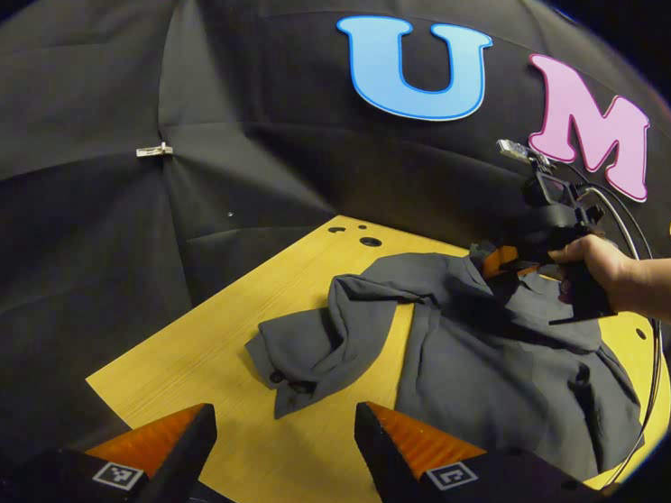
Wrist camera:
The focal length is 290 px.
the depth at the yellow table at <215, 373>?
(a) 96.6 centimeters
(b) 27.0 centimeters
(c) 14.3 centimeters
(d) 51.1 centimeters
(b)
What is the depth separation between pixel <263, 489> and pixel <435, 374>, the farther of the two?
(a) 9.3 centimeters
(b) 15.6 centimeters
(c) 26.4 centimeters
(b)
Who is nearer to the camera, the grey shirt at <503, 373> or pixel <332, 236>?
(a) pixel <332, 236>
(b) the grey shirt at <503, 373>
(b)
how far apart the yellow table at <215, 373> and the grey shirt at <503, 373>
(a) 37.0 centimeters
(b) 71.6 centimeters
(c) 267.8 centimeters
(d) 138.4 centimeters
(a)
